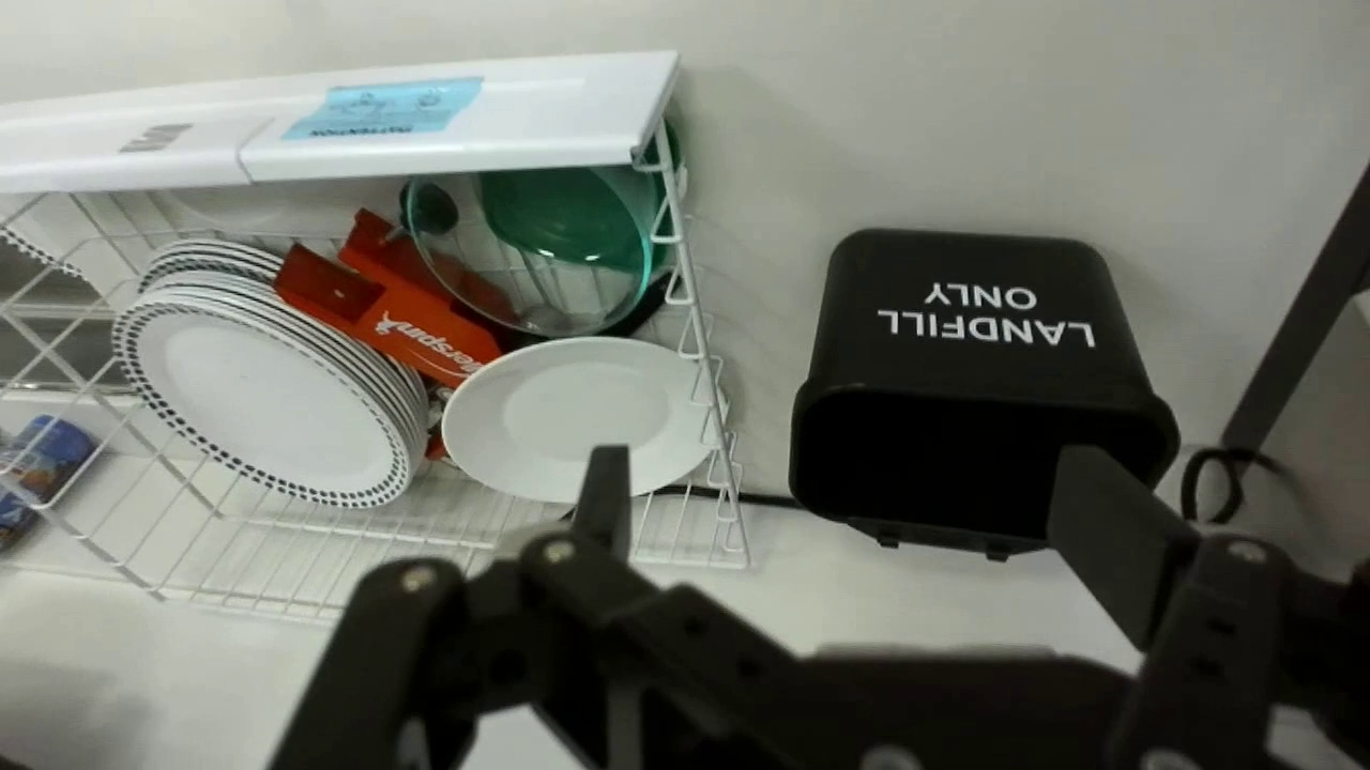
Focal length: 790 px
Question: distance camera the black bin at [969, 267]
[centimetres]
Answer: Close to 46.9 centimetres.

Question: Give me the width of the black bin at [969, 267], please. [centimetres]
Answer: My estimate is 17.7 centimetres.

